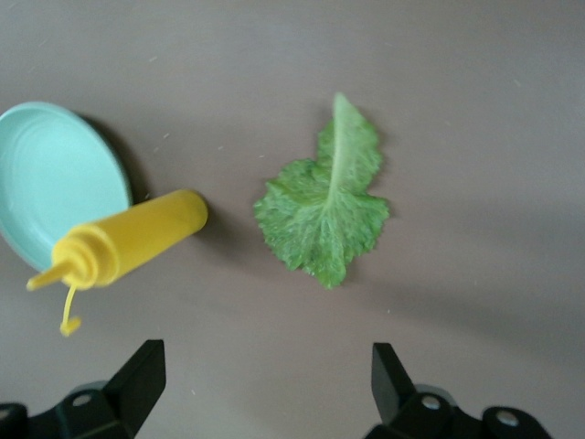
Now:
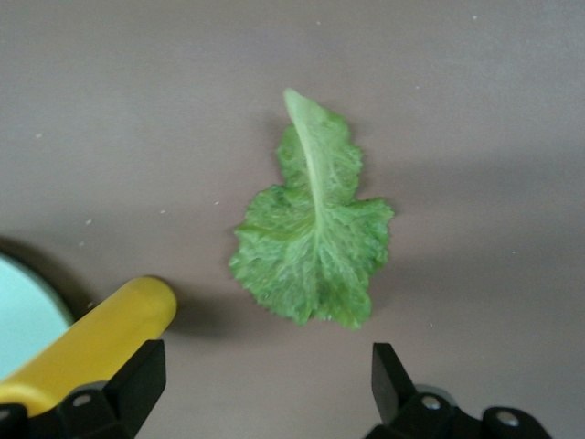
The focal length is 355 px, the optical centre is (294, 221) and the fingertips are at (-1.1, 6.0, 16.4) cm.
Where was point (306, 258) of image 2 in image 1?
[310, 222]
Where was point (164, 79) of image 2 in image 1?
[255, 47]
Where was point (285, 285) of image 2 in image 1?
[289, 237]
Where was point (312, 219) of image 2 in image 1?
[326, 195]
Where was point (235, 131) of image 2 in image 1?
[293, 107]
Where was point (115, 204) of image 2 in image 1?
[188, 129]
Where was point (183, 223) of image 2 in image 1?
[231, 162]
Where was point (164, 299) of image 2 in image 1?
[200, 212]
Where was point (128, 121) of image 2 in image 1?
[219, 69]
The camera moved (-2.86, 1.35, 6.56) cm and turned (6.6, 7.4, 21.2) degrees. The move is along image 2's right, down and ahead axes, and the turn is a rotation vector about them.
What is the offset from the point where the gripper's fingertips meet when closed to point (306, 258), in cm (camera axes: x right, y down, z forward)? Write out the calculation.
Match in image 1: (310, 222)
Lens distortion: small
With the camera's turn undone = (310, 222) rotated by (-6.6, -7.4, -21.2) degrees = (272, 265)
Disparity in x = 272 - 306 = -34 px
Pixels from centre = 272 - 294 = -22 px
Depth = (focal length * move right - pixels from centre * move ahead) / disparity = (355 * (-2.86) - (-22) * 6.56) / (-34) = (-1015.3 - (-144.32)) / (-34) = -870.98 / (-34) = 25.6 cm
Right of the camera = (x - centre x) * depth / focal length = (306 - 294) * 25.6 / 355 = 0.9 cm
Down from the camera = (y - centre y) * depth / focal length = (258 - 221) * 25.6 / 355 = 2.7 cm
Offset = (right, down, depth) - fingertips = (0.9, 2.7, 25.6) - (-1.1, 6.0, 16.4) = (2.0, -3.3, 9.2) cm
Between the fingers? no
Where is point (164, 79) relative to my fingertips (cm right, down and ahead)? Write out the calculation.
Match in image 1: (255, 47)
Lens distortion: small
With the camera's turn undone = (255, 47) rotated by (-6.6, -7.4, -21.2) degrees = (159, 123)
Disparity in y = 123 - 79 = 44 px
Pixels from centre = 123 - 221 = -98 px
Depth = (focal length * move down - pixels from centre * move ahead) / disparity = (355 * 1.35 - (-98) * 6.56) / 44 = (479.25 - (-642.88)) / 44 = 1122.13 / 44 = 25.5 cm
Right of the camera = (x - centre x) * depth / focal length = (164 - 294) * 25.5 / 355 = -9.3 cm
Down from the camera = (y - centre y) * depth / focal length = (79 - 221) * 25.5 / 355 = -10.2 cm
Offset = (right, down, depth) - fingertips = (-9.3, -10.2, 25.5) - (-1.1, 6.0, 16.4) = (-8.2, -16.2, 9.1) cm
Between the fingers? no
